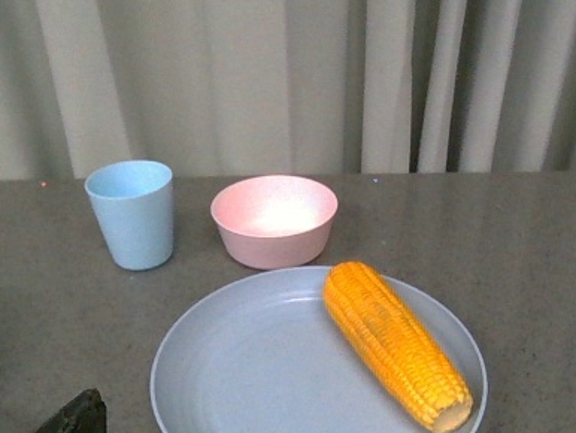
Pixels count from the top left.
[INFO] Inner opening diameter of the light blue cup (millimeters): 70
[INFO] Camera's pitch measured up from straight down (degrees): 62
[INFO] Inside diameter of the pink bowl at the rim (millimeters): 107
